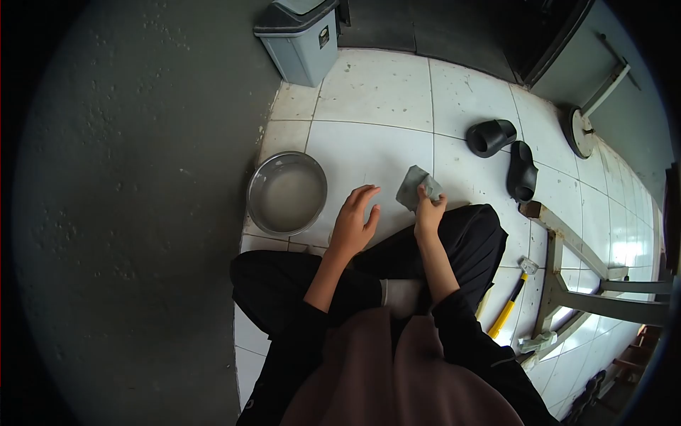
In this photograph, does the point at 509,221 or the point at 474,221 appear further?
the point at 509,221

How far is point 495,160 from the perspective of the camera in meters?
0.591

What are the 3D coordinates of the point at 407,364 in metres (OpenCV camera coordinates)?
(0.089, 0.213, 0.261)

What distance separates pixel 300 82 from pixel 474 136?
60.6 cm

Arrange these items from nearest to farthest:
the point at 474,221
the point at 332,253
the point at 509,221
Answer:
the point at 332,253, the point at 474,221, the point at 509,221

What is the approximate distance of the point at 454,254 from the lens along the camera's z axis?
44.5 centimetres

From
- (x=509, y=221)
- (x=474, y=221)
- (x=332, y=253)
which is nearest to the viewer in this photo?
(x=332, y=253)

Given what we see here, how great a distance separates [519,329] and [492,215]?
0.467 metres

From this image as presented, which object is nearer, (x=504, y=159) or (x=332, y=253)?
(x=332, y=253)

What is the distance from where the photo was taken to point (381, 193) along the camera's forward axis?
618 millimetres

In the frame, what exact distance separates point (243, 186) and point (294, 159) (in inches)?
7.13

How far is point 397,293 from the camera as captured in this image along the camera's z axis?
47.8cm

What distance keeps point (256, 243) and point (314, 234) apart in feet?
0.608

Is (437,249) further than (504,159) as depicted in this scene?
No

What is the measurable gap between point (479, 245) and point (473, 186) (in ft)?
0.792

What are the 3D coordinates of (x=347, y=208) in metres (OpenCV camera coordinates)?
(0.002, -0.019, 0.388)

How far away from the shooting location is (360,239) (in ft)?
1.244

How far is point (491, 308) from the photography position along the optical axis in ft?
1.729

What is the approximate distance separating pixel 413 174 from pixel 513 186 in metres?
0.392

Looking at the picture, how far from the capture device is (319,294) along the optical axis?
356mm

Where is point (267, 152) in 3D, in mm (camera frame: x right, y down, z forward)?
(-261, -219, 666)

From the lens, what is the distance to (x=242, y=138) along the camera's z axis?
0.545m

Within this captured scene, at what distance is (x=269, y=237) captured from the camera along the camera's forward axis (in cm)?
62.9
